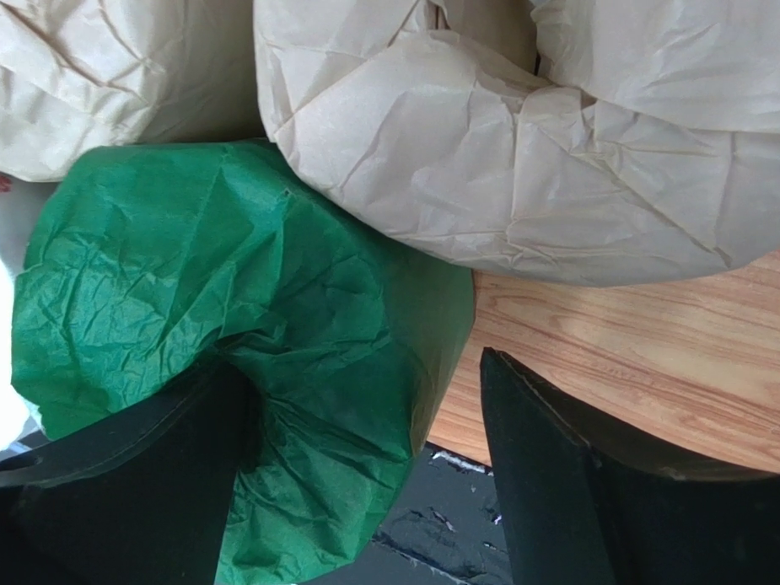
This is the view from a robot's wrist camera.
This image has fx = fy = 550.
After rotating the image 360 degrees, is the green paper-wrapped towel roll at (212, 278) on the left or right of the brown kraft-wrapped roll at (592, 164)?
Left.
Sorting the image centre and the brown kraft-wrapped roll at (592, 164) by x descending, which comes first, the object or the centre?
The object.
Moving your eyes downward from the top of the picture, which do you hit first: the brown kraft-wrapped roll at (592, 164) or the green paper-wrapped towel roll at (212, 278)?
The brown kraft-wrapped roll.
